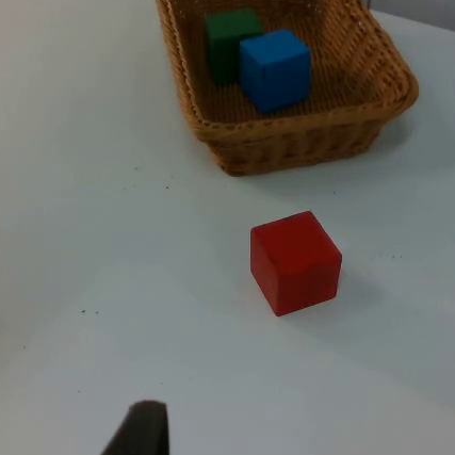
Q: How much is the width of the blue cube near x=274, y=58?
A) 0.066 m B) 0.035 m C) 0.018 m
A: A) 0.066 m
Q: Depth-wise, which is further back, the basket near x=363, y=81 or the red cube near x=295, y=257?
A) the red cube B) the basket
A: B) the basket
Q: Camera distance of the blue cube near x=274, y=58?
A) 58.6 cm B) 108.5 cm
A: A) 58.6 cm
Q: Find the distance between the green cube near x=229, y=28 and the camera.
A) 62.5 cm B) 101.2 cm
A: A) 62.5 cm
